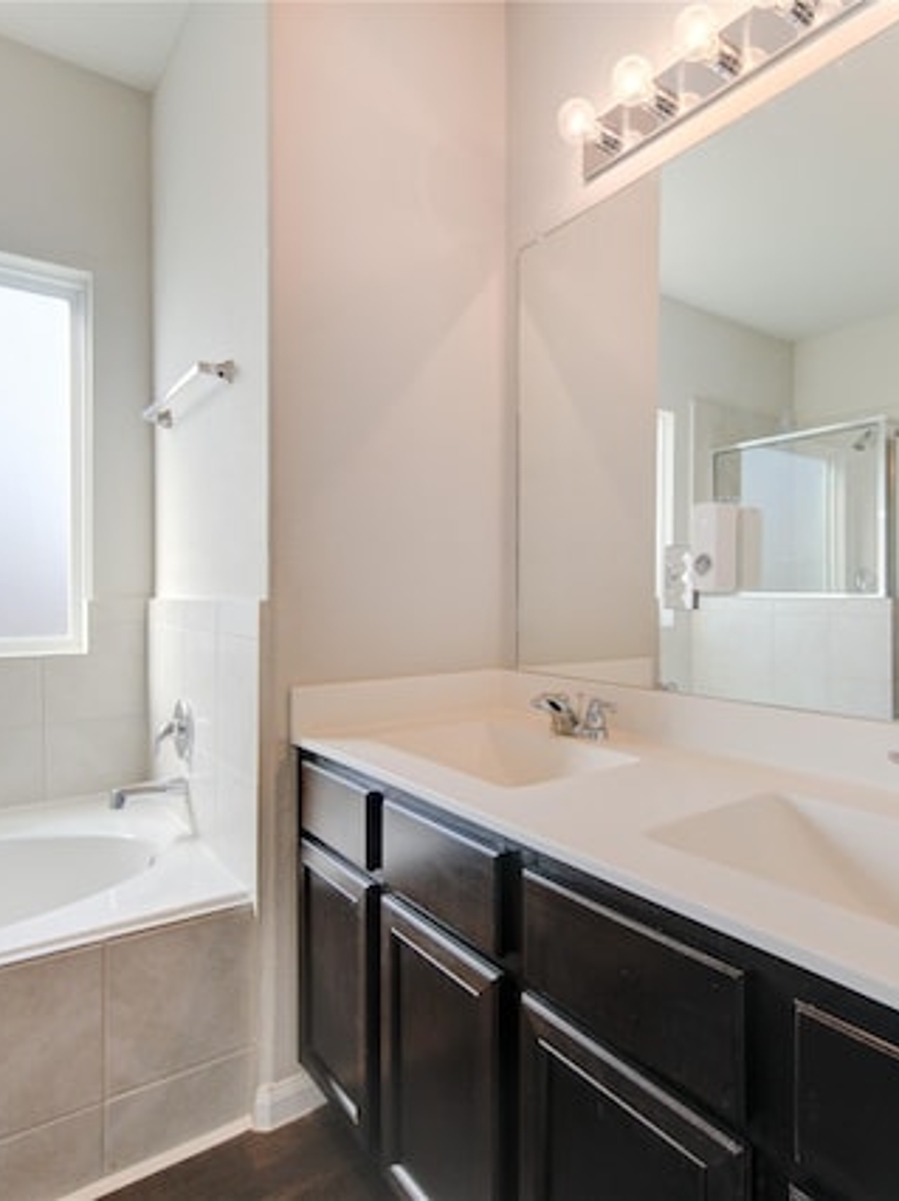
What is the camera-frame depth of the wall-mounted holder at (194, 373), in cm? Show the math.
Edges: (147, 423), (232, 360)
True size parallel to the image plane ≈ 25.8 cm
Size in pixels = √((232 - 147)² + (423 - 360)²) = 106 px
Focal length ≈ 710 px
Distance from the camera = focal length × true size / size in pixels = 710 × 25.8 / 106 = 172.8 cm
